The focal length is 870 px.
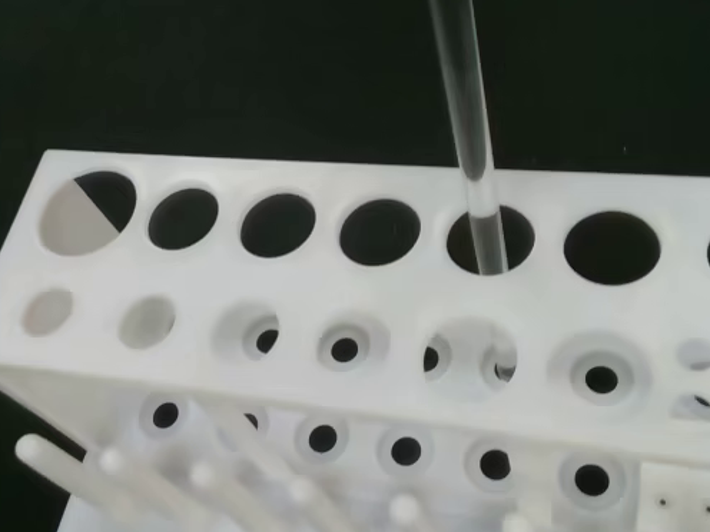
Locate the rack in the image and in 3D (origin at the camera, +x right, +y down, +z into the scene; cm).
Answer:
(337,299), at (-0.4, 0.8, 21.7)

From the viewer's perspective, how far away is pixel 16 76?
41.9 centimetres

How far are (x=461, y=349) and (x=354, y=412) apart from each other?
98 mm

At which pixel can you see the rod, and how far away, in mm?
(457, 97), 185 mm

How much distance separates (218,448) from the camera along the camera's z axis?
295 millimetres

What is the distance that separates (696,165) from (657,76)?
44mm

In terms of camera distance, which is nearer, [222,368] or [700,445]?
[700,445]

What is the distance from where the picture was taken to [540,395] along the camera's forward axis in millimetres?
194

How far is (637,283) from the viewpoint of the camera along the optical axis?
202 millimetres

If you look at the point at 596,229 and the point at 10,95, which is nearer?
the point at 596,229

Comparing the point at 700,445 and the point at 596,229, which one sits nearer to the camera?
the point at 700,445

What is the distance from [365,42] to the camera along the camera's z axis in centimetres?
38.2

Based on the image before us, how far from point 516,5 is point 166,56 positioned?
158 mm

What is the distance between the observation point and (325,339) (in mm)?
218

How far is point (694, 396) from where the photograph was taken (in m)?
0.190

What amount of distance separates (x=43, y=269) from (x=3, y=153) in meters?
0.175

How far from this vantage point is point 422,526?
0.214 m

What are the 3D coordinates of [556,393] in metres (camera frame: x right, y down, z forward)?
(0.044, 0.028, 0.194)

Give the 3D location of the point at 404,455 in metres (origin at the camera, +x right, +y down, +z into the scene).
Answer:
(0.016, 0.062, 0.283)
